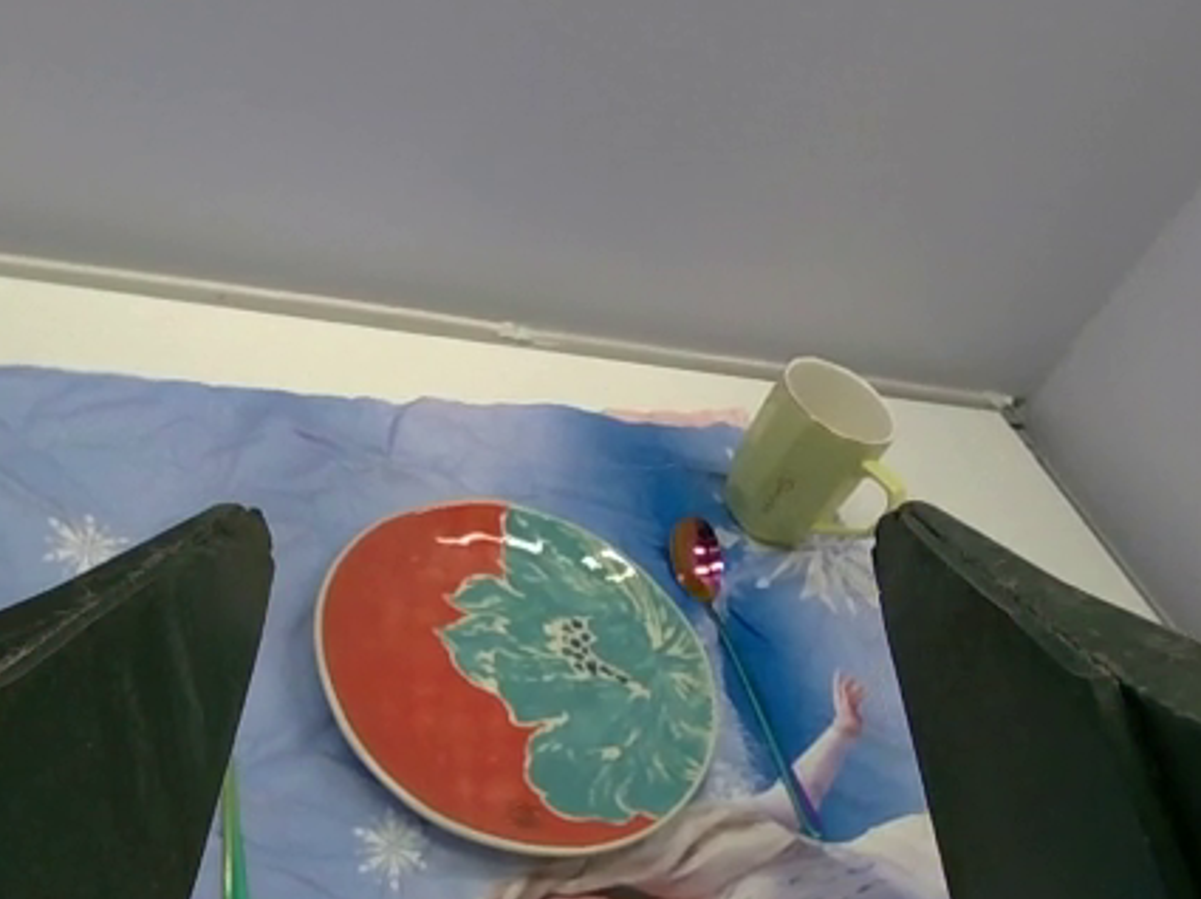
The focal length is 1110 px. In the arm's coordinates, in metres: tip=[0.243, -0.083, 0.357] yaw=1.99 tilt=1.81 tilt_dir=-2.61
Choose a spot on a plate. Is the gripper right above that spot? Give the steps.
Plate: pixel (518, 674)
Where the gripper would land: below the image
Offset right in the image ~ 0.090 m
Offset up in the image ~ 0.269 m
Image right, in the arm's axes = (cos(yaw), sin(yaw)) = (cos(1.99), sin(1.99)) = (-0.407, 0.913)
Image up, in the arm's axes = (-sin(yaw), cos(yaw)) = (-0.913, -0.407)
Move = offset right * image right + offset up * image up = 0.090 * (-0.407, 0.913) + 0.269 * (-0.913, -0.407) = (-0.282, -0.027) m
Goal = tip + move = (0.243, -0.083) + (-0.282, -0.027) = (-0.039, -0.110) m
Distance to move = sqrt((-0.282)**2 + (-0.027)**2) = 0.283 m
Lined up (within 0.02 m)? 0.283 >= 0.02, so no
